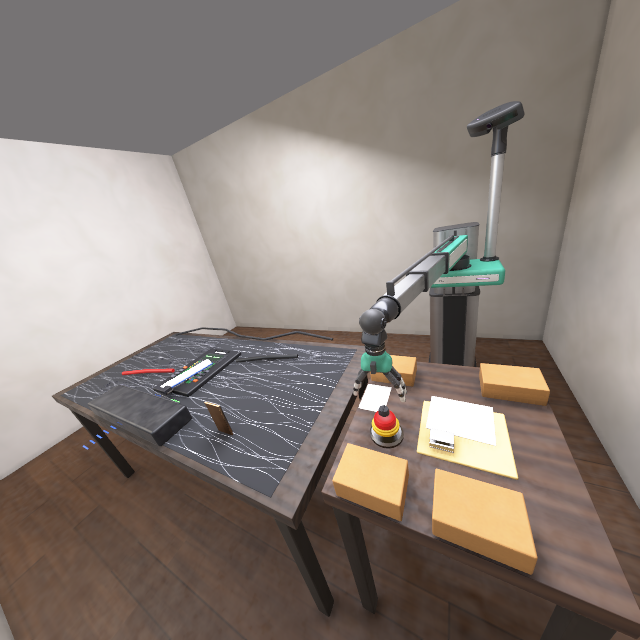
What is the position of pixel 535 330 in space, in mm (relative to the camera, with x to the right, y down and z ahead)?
(1887, 92, 2085)

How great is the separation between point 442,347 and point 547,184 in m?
1.344

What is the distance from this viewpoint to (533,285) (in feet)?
6.397

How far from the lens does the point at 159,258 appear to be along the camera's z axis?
2866mm

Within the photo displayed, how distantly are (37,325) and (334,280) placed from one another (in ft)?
8.911

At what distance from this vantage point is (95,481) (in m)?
1.687

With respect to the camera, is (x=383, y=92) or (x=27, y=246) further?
(x=27, y=246)

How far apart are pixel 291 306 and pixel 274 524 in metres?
2.333

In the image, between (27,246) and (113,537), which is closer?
(113,537)

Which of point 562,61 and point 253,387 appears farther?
point 562,61

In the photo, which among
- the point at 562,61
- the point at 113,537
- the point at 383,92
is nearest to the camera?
the point at 113,537

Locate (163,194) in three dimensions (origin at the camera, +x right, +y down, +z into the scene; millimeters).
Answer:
(-1901, -1524, 2891)

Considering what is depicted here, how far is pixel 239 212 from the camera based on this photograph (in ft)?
9.491

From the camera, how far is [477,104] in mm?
1639

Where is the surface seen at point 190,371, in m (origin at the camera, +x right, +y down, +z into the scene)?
(-0.654, 0.260, 1.203)

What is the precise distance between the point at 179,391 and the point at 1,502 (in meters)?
1.940

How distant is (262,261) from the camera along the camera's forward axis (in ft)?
10.086

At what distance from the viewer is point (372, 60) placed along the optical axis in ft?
5.813

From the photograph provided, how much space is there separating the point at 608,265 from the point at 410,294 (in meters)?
1.288

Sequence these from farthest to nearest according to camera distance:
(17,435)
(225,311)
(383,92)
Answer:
(225,311) > (17,435) > (383,92)

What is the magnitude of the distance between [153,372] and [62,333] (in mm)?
1594

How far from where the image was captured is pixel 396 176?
79.87 inches

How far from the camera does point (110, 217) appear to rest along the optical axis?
2447 mm
